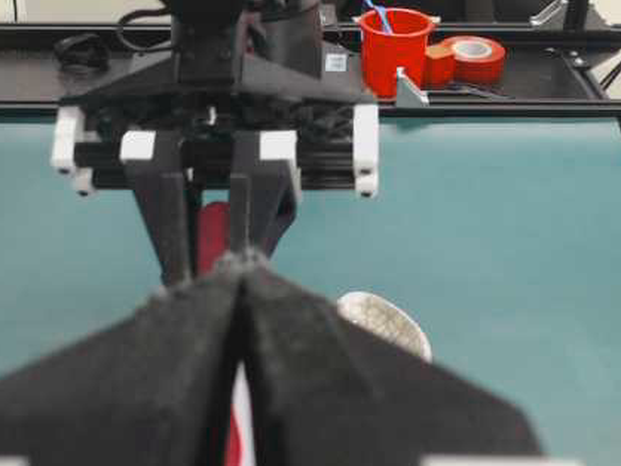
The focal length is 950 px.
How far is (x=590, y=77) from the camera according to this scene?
0.925 metres

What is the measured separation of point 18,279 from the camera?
0.611 metres

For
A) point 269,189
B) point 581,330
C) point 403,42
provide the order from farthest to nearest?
point 403,42, point 581,330, point 269,189

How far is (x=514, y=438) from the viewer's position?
0.064 meters

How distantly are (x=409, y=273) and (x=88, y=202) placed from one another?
0.791 ft

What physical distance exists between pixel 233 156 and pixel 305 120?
3.7 cm

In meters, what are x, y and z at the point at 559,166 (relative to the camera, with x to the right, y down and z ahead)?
(0.196, -0.052, 0.763)

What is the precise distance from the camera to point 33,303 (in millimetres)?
593

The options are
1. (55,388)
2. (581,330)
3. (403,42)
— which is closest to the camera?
(55,388)

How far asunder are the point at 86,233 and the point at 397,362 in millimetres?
605

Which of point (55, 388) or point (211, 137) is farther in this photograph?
point (211, 137)

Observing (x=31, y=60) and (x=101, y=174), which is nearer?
(x=101, y=174)

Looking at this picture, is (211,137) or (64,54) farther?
(64,54)

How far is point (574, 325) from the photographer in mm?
600

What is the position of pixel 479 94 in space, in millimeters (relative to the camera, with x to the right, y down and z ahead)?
(151, -125, 868)

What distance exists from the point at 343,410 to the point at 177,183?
27.9 centimetres

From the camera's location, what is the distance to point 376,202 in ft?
2.320

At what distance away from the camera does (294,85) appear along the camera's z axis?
0.374 metres

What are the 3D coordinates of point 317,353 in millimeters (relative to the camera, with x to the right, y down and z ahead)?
(1, 10, 79)

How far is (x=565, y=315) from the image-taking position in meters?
0.608

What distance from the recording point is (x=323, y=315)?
0.300 feet

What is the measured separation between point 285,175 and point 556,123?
537 mm

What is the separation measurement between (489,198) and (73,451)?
67.7 centimetres
